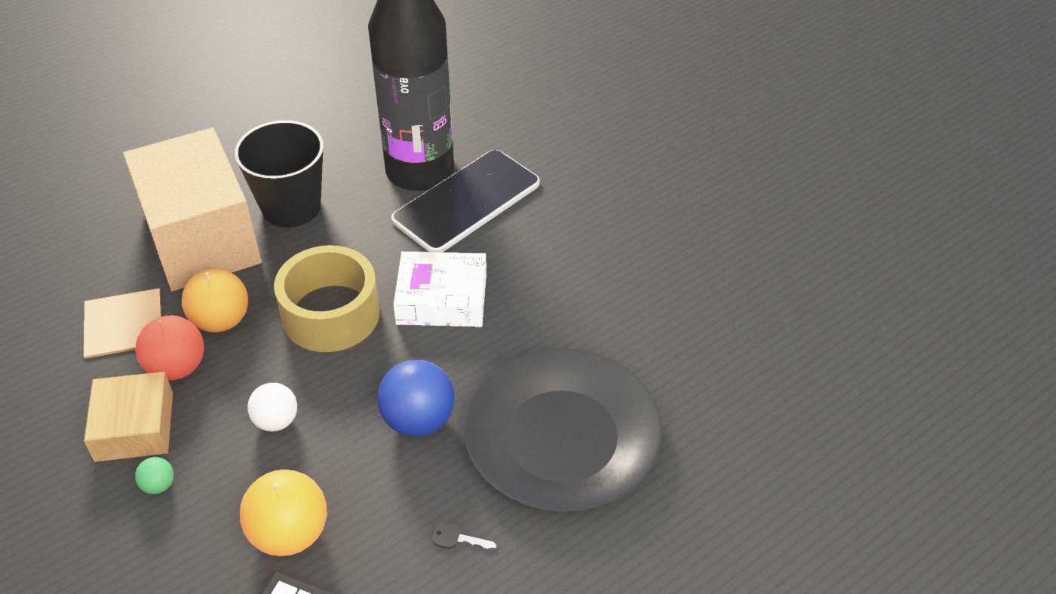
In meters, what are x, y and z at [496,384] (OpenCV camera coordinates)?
(-0.028, 0.080, 1.023)

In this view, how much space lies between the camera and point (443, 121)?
1.169 meters

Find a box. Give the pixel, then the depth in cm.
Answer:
[193,206], 107.3 cm

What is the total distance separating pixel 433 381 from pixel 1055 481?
54.5 centimetres

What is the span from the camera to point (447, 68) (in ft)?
3.734

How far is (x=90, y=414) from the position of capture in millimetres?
977

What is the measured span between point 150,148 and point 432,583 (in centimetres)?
53.3

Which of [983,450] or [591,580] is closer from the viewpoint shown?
[591,580]

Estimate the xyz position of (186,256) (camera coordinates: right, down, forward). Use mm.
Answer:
(-331, -39, 1095)

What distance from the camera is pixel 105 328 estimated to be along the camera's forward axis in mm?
1082

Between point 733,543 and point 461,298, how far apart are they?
0.340 meters

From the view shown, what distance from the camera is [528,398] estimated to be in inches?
40.44

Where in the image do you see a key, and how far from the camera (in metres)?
(455, 537), 0.932 metres

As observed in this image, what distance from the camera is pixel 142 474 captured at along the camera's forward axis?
943mm

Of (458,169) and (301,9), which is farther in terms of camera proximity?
(301,9)

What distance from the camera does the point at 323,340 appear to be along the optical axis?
1.055 meters

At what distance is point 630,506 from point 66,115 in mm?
807

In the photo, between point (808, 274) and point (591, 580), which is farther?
point (808, 274)

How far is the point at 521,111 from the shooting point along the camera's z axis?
4.290 ft
